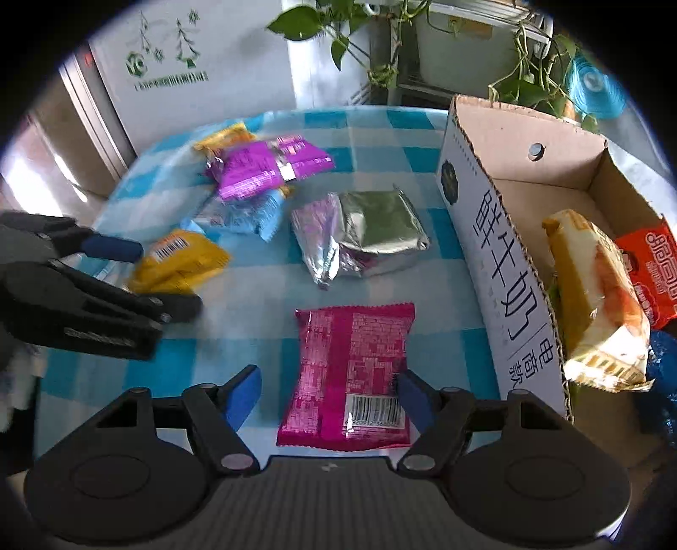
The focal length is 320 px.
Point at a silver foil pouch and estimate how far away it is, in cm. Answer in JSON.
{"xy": [363, 233], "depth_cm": 19.3}
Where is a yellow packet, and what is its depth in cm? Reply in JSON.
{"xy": [236, 134], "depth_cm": 31.6}
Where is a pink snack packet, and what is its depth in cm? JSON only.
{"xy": [344, 405], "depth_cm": 15.1}
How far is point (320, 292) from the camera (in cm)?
20.5
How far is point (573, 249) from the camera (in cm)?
13.8
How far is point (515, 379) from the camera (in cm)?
13.9
